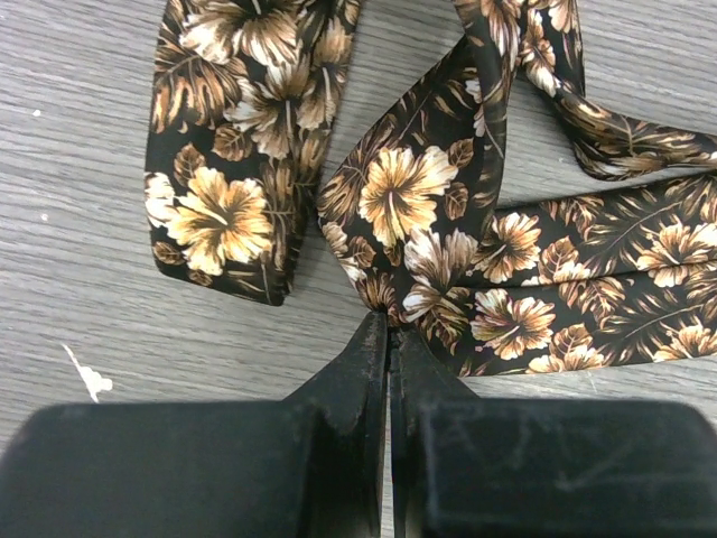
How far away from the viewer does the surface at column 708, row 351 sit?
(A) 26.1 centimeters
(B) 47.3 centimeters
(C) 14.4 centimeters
C
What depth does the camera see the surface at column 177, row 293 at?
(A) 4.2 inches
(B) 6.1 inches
B
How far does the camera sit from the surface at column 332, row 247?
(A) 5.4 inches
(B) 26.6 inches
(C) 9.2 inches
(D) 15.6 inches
A
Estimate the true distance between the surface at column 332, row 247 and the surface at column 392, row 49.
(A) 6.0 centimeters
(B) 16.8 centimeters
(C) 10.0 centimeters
A
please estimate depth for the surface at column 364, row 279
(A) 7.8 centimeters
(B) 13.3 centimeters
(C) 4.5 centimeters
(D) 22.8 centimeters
B
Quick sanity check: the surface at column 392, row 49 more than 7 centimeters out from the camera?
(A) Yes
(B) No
A
